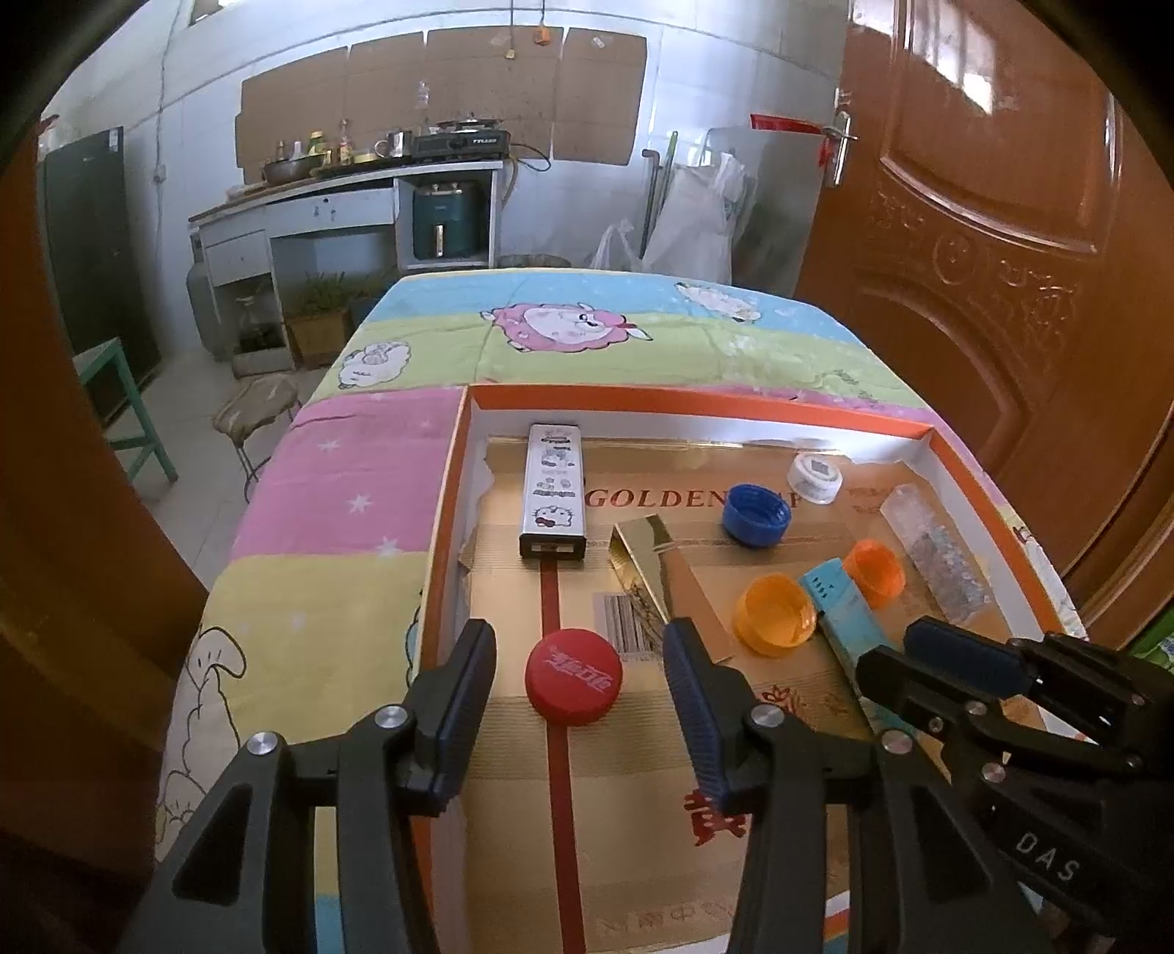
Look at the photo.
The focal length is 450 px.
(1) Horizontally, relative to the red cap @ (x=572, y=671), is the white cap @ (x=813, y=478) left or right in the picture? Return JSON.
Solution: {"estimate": "right"}
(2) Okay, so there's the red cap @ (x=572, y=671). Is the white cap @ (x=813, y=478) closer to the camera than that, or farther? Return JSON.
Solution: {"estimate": "farther"}
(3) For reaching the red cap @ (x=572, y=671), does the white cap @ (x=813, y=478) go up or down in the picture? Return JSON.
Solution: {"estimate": "down"}
